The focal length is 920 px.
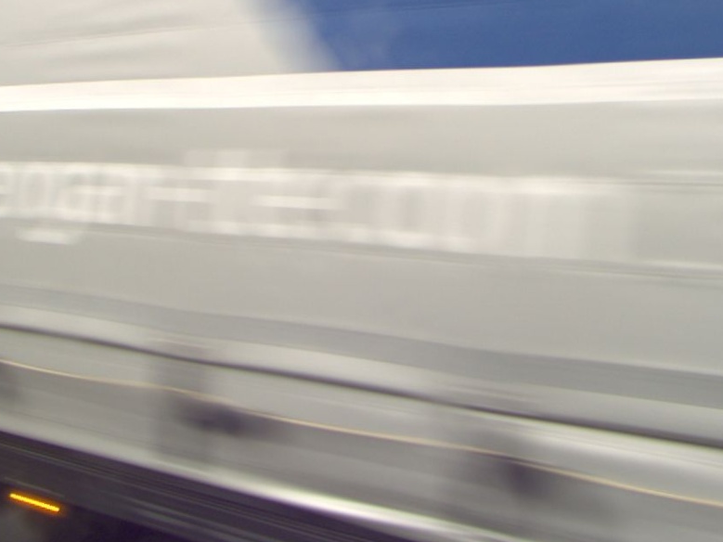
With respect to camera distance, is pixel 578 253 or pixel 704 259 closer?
pixel 704 259

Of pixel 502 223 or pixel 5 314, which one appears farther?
pixel 5 314

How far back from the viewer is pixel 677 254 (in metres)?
1.44

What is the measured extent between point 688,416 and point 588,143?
0.48 metres

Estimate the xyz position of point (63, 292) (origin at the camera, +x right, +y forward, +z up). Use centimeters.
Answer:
(-68, 207, -5)

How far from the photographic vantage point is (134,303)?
201 centimetres

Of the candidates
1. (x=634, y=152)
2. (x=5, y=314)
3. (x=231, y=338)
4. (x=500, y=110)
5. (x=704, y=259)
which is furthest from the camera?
(x=5, y=314)

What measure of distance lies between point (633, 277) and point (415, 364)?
393mm

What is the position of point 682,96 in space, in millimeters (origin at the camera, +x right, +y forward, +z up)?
(535, 1566, 279)

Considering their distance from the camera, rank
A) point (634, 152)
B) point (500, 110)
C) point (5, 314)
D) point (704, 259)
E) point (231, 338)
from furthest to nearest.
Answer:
1. point (5, 314)
2. point (231, 338)
3. point (500, 110)
4. point (634, 152)
5. point (704, 259)

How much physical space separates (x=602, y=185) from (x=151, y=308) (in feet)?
3.21

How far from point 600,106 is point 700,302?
35 centimetres

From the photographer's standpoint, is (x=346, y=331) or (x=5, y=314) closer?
(x=346, y=331)

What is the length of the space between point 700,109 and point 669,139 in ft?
0.38

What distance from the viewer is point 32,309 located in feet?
7.00

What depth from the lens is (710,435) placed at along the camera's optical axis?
1388 millimetres

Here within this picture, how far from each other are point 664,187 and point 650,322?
0.71 feet

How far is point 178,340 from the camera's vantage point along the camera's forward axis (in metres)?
1.95

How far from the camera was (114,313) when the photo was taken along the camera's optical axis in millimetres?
1982

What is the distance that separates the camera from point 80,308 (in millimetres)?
2029

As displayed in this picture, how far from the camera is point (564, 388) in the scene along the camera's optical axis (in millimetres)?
1490

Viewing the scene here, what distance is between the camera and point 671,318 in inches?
58.7

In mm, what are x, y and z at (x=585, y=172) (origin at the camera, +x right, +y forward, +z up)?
(384, 1599, 161)
